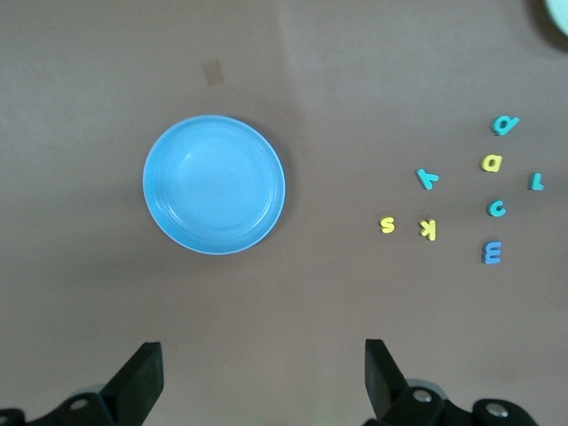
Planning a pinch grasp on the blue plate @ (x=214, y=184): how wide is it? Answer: 19.6 centimeters
